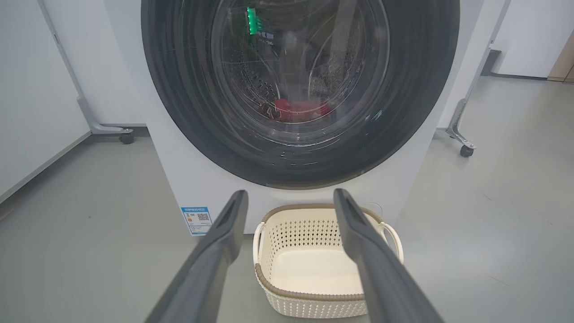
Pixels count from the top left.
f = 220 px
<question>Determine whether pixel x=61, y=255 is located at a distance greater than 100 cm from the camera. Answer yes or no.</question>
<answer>no</answer>
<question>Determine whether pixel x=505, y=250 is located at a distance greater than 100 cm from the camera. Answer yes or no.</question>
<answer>no</answer>
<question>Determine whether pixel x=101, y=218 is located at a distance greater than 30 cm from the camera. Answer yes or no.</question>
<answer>yes</answer>
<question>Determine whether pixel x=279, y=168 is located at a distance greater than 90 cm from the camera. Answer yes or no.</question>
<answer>no</answer>
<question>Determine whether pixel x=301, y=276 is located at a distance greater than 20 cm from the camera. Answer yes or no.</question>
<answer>yes</answer>
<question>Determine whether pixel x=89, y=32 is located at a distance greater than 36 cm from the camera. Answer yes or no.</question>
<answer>yes</answer>
